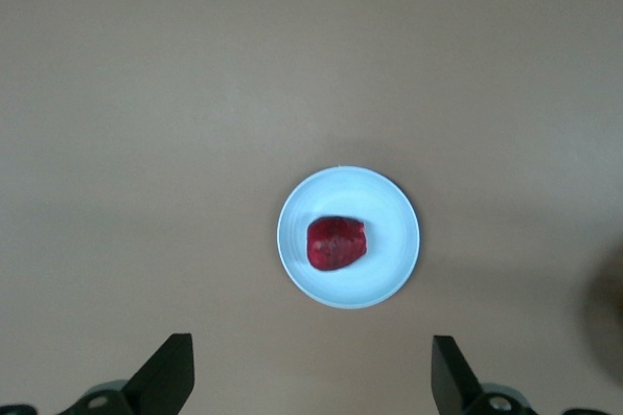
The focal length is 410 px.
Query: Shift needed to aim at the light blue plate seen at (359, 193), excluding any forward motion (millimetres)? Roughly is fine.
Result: right 39mm / up 44mm
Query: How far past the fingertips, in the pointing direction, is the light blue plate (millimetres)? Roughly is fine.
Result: roughly 414mm
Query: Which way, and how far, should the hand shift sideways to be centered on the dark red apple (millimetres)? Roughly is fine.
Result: right 7mm
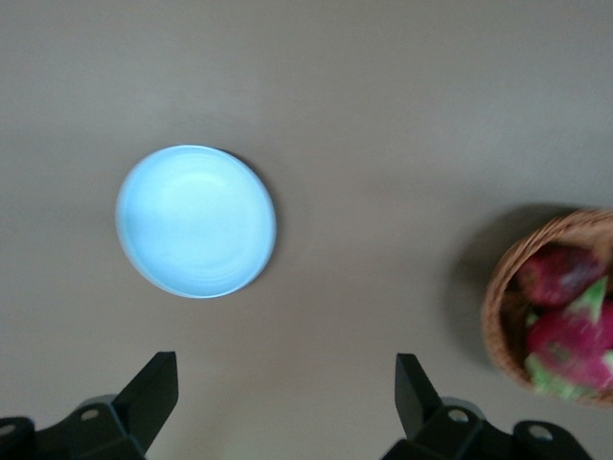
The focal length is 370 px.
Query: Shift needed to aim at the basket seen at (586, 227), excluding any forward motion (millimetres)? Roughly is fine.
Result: right 321mm / up 47mm
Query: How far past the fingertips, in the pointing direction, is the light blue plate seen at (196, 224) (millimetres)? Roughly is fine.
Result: roughly 328mm
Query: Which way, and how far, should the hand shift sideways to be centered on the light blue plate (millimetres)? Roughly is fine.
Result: left 138mm
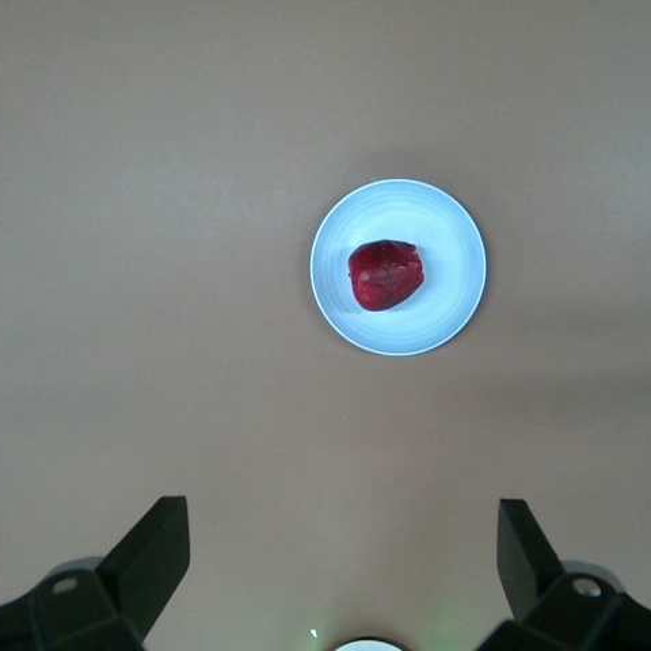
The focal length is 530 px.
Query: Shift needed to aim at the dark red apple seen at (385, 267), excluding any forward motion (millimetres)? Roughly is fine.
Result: right 20mm / up 94mm
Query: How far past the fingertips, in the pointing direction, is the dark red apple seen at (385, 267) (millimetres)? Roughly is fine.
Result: roughly 391mm
